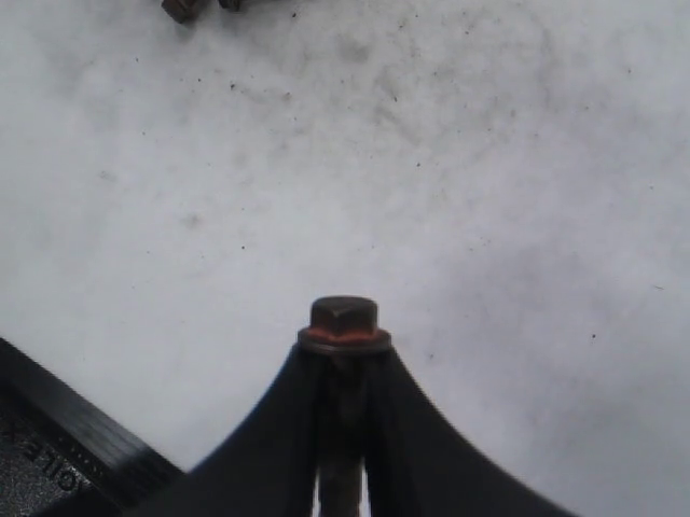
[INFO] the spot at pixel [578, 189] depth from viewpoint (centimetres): 27.7
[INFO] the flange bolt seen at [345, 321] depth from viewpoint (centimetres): 10.6
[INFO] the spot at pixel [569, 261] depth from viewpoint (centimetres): 27.5
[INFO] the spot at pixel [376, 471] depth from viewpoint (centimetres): 9.4
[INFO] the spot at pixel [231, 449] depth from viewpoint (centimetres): 7.5
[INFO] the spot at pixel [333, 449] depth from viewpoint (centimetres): 10.4
